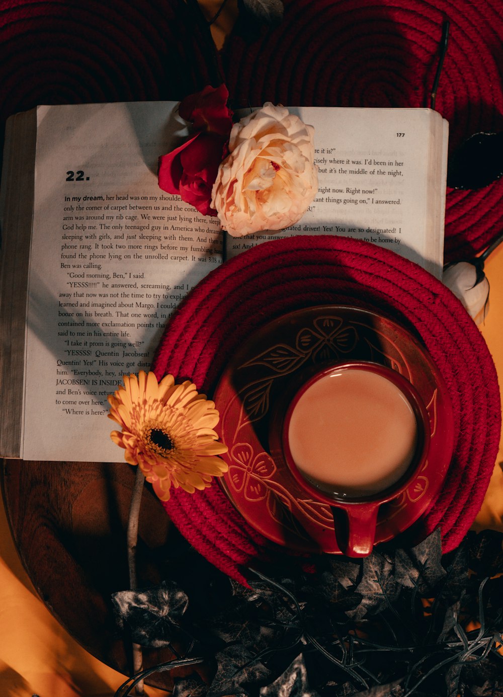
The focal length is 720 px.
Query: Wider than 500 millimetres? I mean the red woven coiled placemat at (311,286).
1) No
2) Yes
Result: 1) No
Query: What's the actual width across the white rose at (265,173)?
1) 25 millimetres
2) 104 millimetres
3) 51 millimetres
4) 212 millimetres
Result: 3) 51 millimetres
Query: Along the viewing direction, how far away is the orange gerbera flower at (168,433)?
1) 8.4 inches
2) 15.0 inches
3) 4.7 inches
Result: 2) 15.0 inches
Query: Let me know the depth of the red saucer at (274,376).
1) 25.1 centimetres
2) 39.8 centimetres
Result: 2) 39.8 centimetres
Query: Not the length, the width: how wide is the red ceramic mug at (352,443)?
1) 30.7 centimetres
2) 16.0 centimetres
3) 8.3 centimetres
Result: 3) 8.3 centimetres
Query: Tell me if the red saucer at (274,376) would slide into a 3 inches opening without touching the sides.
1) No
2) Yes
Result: 1) No
